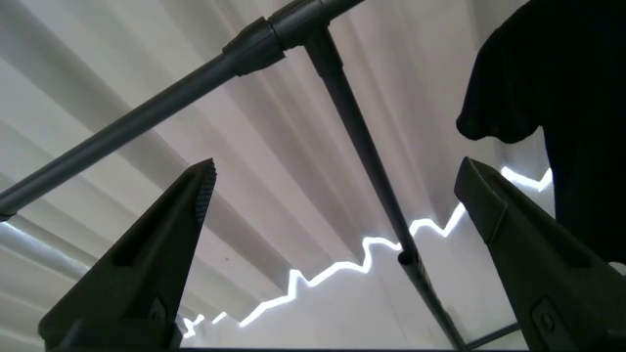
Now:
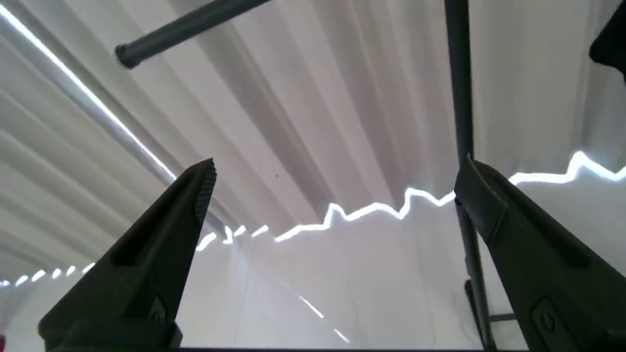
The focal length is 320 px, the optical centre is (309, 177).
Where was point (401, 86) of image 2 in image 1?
[330, 147]
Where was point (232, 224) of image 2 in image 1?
[190, 315]
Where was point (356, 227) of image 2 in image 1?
[323, 292]
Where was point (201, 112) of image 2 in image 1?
[129, 214]
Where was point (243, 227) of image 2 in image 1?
[201, 316]
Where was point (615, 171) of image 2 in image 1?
[539, 180]
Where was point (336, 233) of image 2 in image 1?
[304, 302]
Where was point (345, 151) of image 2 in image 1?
[292, 217]
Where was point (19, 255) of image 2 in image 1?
out of view
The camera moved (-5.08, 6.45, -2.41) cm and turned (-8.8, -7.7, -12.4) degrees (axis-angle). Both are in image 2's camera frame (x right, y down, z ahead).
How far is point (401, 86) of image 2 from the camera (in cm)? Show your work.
Same point in image 1: (330, 147)
Lens distortion: small
Without the rotation = (330, 147) rotated by (8.8, 7.7, 12.4) degrees = (386, 106)
Disparity in y = 106 - 86 = 20 px
Pixels from centre = 106 - 177 = -71 px
Depth = (focal length × move down - pixels from centre × move ahead) / disparity = (320 × 6.45 - (-71) × (-2.41)) / 20 = (2064 - 171.11) / 20 = 1892.89 / 20 = 94.6 cm
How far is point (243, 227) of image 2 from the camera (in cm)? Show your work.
Same point in image 1: (201, 316)
Lens distortion: small
Without the rotation = (201, 316) rotated by (8.8, 7.7, 12.4) degrees = (231, 238)
Disparity in x = 231 - 243 = -12 px
Pixels from centre = 231 - 309 = -78 px
Depth = (focal length × move right - pixels from centre × move ahead) / disparity = (320 × (-5.08) - (-78) × (-2.41)) / (-12) = (-1625.6 - 187.98) / (-12) = -1813.58 / (-12) = 151.1 cm
